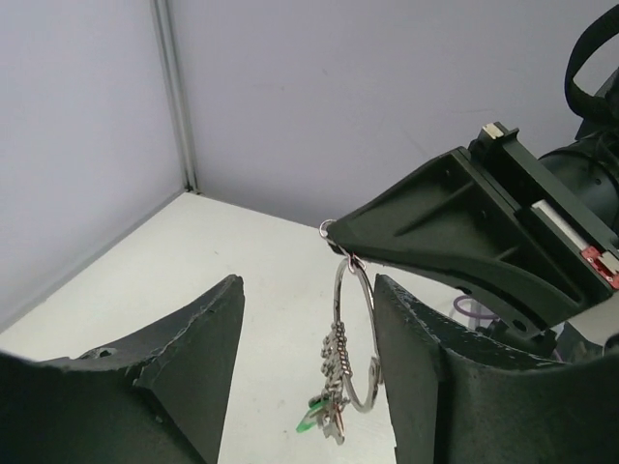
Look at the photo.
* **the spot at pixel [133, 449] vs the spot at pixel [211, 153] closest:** spot at pixel [133, 449]
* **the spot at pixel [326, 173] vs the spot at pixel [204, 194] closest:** spot at pixel [326, 173]
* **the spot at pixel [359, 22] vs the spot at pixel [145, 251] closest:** spot at pixel [359, 22]
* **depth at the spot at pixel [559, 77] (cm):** 55.8
